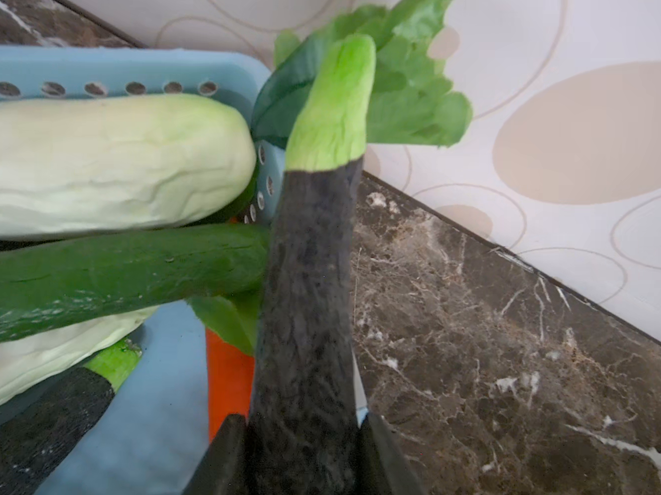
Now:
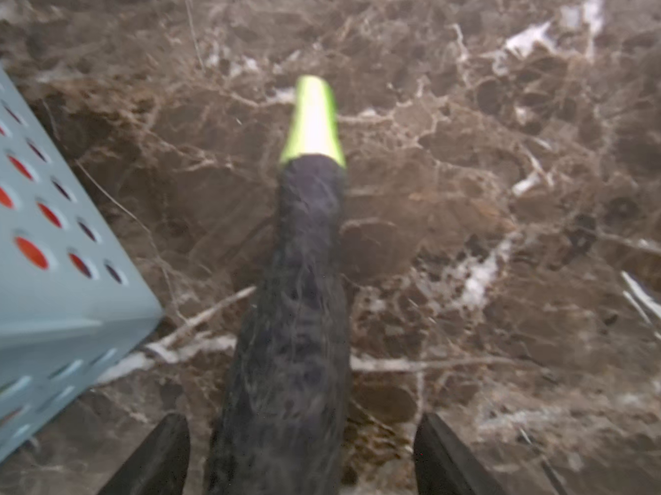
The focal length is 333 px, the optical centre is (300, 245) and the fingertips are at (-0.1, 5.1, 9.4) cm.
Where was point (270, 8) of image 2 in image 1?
[396, 305]
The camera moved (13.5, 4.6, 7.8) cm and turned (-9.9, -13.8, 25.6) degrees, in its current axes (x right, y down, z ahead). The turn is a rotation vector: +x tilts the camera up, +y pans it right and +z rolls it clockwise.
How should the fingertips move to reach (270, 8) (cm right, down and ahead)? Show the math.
Match in image 1: (396, 305)
Lens distortion: small
Corrected for the turn = (396, 305) rotated by (9.9, 13.8, -25.6) degrees = (494, 181)
Parallax in x = 494 - 270 = 224 px
Pixels from centre = 494 - 300 = 194 px
Depth = (focal length × move right - pixels from centre × move ahead) / parallax = (333 × 13.5 - 194 × 7.8) / 224 = (4495.5 - 1513.2) / 224 = 2982.3 / 224 = 13.3 cm
Right of the camera ≈ -1.2 cm
Down from the camera ≈ -8.9 cm
From the fingertips = (right, down, depth) - fingertips = (-1.2, -8.9, 13.3) - (-0.1, 5.1, 9.4) = (-1.1, -14.0, 3.9) cm
Between the fingers? no
